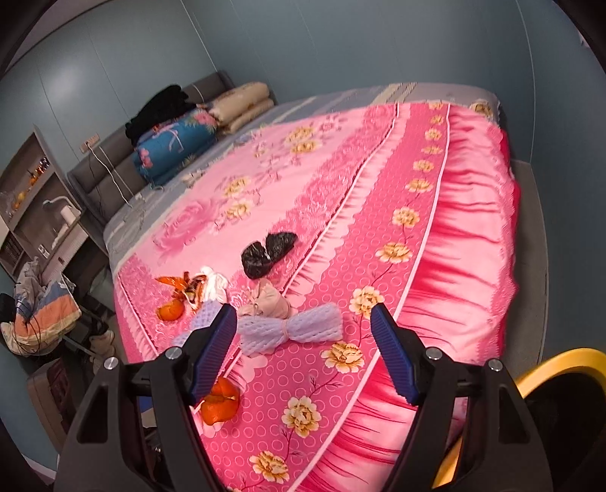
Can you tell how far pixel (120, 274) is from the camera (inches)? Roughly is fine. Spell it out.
Twenty-seven inches
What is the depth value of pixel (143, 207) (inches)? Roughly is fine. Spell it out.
Forty-eight inches
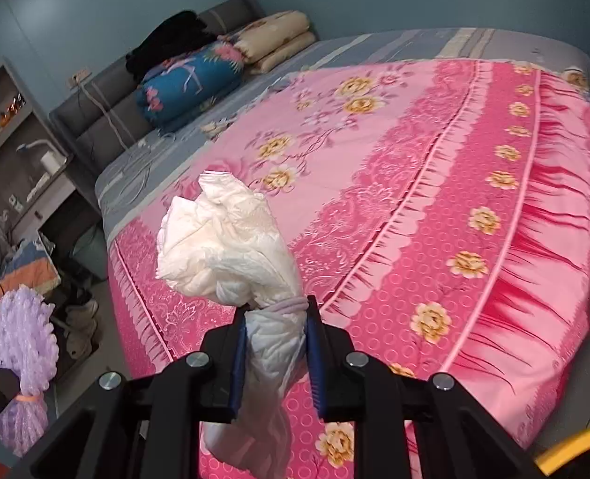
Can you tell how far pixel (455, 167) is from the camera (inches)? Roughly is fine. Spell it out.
Seventeen inches
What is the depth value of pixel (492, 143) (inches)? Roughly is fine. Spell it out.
Seventeen inches
